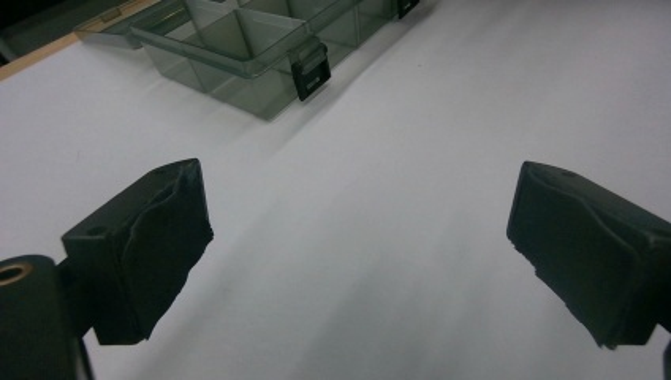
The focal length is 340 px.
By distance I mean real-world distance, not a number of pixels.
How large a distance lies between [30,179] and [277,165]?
0.520 ft

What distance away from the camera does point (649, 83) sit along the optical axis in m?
0.189

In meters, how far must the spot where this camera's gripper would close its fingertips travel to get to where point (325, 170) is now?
0.074

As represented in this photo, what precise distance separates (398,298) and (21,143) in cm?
27.6

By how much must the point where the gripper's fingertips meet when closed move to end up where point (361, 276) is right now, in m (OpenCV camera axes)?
(0.006, 0.040, 0.032)

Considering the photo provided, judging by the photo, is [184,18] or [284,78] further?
[184,18]

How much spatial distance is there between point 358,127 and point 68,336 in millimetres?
168

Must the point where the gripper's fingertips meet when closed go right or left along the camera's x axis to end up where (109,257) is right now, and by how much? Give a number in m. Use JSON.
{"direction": "left", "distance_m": 0.046}

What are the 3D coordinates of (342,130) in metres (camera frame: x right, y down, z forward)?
(0.004, -0.034, 0.199)

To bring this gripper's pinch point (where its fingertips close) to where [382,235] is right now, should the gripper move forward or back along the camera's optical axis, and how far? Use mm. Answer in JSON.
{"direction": "forward", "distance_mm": 43}

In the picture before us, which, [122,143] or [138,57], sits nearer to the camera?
[122,143]

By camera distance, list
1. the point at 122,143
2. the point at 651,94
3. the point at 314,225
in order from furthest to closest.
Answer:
1. the point at 122,143
2. the point at 651,94
3. the point at 314,225

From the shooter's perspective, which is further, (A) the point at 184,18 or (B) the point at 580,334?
(A) the point at 184,18

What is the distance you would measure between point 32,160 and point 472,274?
272 millimetres

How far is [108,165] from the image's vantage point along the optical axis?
209mm

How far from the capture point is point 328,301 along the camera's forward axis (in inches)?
5.30

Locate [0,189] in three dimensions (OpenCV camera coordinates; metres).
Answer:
(-0.204, -0.001, 0.208)

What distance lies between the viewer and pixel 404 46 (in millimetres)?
249

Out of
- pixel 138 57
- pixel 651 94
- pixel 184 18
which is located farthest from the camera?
pixel 138 57

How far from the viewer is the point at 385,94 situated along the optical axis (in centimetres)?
21.5

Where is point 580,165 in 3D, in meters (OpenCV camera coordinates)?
(0.115, -0.012, 0.160)

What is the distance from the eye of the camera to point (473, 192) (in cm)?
15.8

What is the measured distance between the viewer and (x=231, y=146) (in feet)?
0.669

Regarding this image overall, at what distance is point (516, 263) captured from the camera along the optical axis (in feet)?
0.438

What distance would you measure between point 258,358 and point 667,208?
0.567ft

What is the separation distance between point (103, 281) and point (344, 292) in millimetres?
90

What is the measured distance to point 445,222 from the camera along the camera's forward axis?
0.150 m
